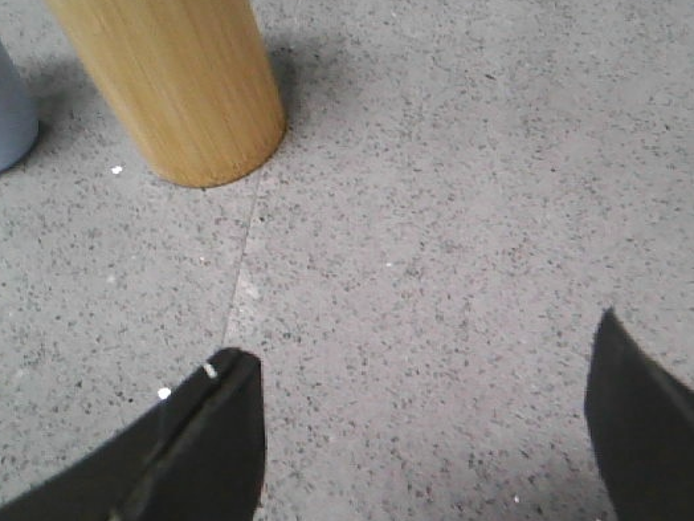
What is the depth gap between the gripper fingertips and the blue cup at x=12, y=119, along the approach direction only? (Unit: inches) 9.5 in
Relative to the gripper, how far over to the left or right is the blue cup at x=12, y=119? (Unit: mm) Left: 213 mm
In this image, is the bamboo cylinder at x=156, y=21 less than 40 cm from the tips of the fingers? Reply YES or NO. YES
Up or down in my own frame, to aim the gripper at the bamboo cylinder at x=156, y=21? Up
